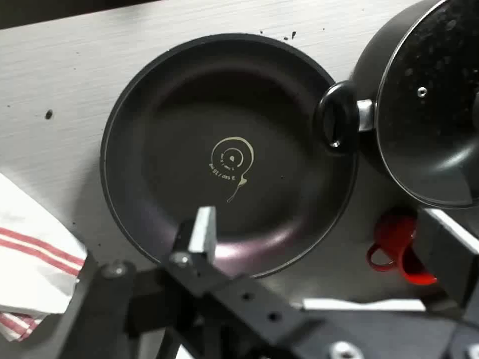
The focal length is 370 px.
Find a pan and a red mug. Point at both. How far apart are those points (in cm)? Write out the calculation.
Pan: pixel (210, 145), depth ≈ 47.6 cm
Red mug: pixel (394, 231), depth ≈ 50.1 cm
Difference across the image ≈ 27.5 cm
Depth difference = 50.1 - 47.6 = 2.5 cm
Total distance = √(difference across the image² + depth difference²) = √(27.5² + 2.5²) = 27.6 cm
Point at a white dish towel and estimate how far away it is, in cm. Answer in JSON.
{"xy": [6, 256], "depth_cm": 46.2}
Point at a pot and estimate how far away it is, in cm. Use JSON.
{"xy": [447, 103], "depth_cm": 39.5}
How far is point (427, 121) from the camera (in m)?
0.402
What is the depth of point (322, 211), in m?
0.485
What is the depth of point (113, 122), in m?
0.396
